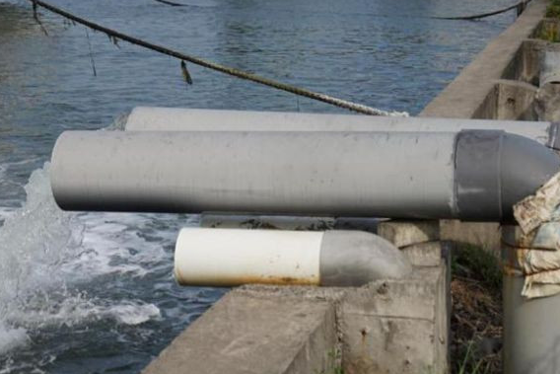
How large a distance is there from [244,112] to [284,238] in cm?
92

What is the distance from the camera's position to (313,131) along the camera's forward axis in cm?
449

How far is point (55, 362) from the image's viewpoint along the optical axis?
6084 millimetres

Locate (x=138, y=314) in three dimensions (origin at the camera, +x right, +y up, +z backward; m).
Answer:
(-0.84, -0.76, -6.90)

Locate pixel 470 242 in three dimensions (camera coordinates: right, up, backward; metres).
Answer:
(1.04, -0.30, -6.31)

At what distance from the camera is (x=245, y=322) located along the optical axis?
4.09 m

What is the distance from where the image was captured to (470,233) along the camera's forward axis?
6347 mm

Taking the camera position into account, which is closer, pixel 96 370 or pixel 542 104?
pixel 96 370

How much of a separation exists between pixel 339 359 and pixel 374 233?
0.55m

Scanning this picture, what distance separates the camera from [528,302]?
401 cm

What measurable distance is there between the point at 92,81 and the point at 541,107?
11706 mm

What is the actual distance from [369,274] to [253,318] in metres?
0.44

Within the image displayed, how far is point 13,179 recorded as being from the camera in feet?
35.1

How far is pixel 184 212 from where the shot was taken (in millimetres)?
4403

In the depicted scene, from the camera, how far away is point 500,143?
13.3 feet

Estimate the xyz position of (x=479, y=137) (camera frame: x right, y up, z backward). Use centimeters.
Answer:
(71, 17, -409)

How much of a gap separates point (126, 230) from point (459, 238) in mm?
3249

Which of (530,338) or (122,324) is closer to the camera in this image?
(530,338)

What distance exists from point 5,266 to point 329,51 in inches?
579

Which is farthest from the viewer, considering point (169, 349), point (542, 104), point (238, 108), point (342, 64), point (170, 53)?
point (342, 64)

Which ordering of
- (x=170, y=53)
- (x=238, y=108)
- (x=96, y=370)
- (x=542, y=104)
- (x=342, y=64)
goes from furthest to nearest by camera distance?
1. (x=342, y=64)
2. (x=238, y=108)
3. (x=170, y=53)
4. (x=542, y=104)
5. (x=96, y=370)

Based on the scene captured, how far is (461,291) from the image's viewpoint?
18.7 feet

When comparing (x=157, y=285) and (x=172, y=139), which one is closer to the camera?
(x=172, y=139)
